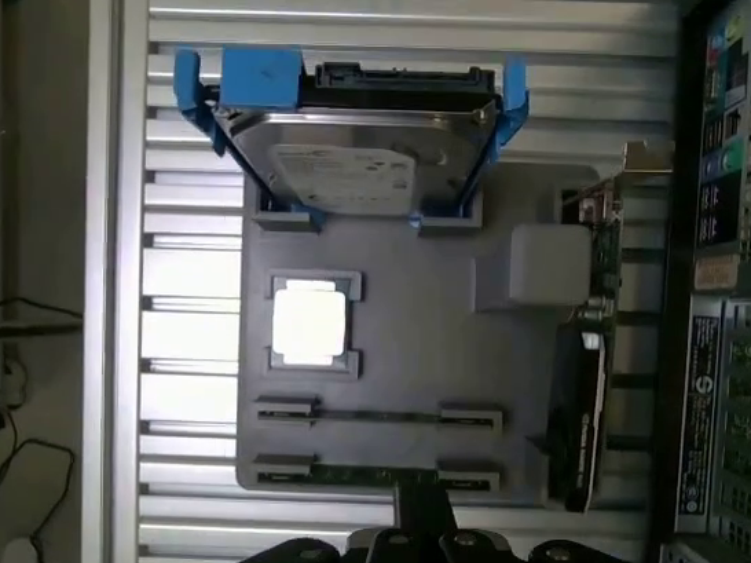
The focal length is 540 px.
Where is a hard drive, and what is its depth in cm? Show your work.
Location: (341, 138)
Opposite edges: (204, 131), (502, 144)
Apparent span = sqrt((502 - 204)^2 + (144 - 131)^2) = 298 px
Real span ≈ 11.2 cm
Depth = focal length * real span / apparent span = 540 * 11.2 / 298 = 20.3 cm
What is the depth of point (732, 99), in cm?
28.5
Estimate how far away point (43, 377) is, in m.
1.210
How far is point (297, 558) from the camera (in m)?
0.099
